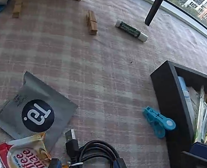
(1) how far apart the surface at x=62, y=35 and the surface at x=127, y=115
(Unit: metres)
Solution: 0.157 m
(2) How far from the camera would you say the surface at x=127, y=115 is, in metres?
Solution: 0.234 m
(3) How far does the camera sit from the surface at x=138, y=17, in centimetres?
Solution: 39.7 cm
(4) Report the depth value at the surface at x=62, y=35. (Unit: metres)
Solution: 0.259 m
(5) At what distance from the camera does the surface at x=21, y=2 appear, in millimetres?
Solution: 255 mm
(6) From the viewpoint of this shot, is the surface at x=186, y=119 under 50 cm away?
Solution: yes
